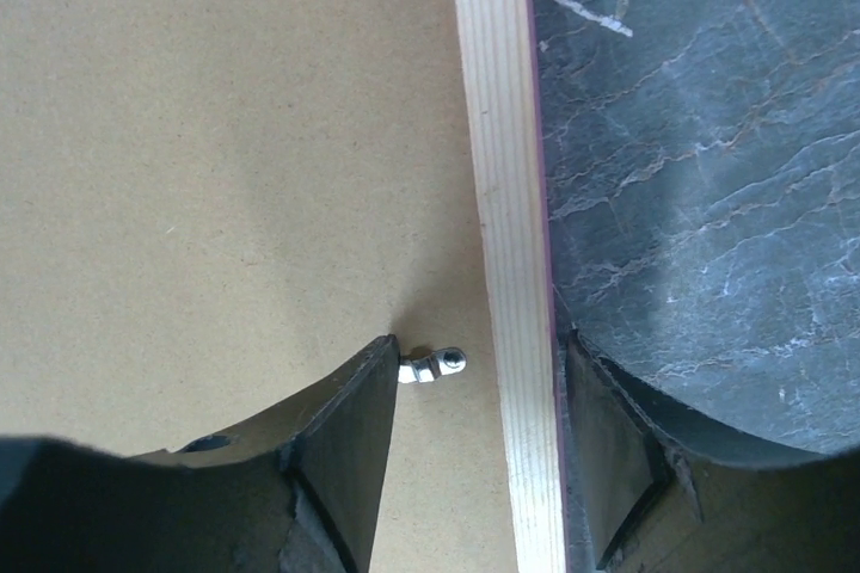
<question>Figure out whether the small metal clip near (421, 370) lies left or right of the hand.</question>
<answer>left</answer>
